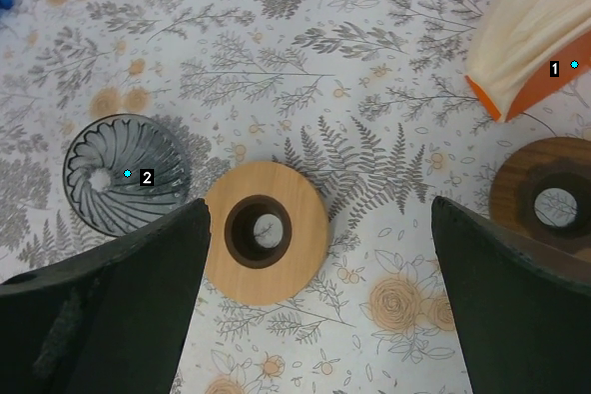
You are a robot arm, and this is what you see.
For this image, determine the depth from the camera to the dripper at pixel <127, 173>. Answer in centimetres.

40.5 cm

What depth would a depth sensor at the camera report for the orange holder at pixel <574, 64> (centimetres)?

28.5 cm

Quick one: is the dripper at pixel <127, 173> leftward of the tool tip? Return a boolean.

true

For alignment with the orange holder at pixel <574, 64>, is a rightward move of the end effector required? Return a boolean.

true

